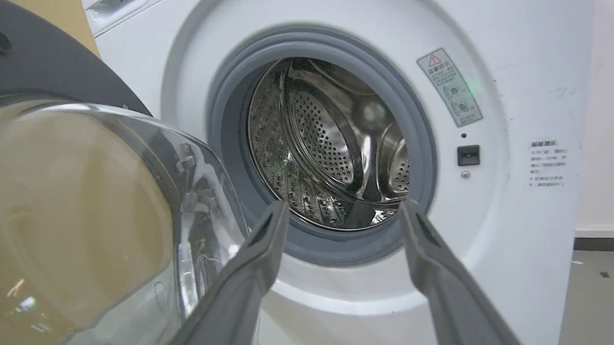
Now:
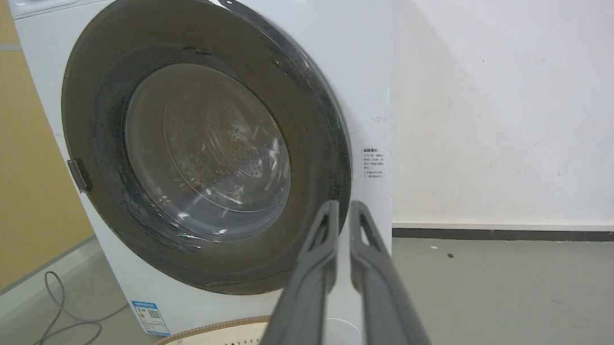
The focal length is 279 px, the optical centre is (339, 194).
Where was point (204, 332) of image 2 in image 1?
out of view
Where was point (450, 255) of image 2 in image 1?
[603, 274]
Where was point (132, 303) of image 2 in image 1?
hidden
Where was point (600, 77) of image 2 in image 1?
out of view
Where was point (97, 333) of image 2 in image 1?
out of view
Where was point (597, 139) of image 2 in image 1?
out of view
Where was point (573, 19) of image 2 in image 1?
out of view
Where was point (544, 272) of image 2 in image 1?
out of view
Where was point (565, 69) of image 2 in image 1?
out of view
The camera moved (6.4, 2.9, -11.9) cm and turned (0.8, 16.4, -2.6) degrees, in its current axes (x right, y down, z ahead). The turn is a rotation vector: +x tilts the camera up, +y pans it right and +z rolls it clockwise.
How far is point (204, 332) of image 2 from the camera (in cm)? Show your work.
In image 1: out of view, so can't triangulate
Estimated depth ≈ 54.7 cm
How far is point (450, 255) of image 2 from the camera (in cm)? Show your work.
In image 1: (603, 274)
Lens distortion: too large to triangulate
Estimated depth ≈ 95.9 cm
